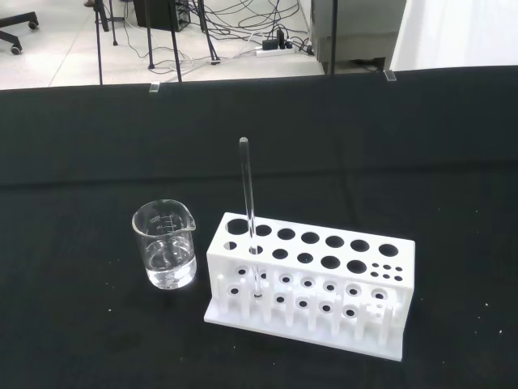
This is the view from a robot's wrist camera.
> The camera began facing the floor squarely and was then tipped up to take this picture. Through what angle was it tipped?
49°.
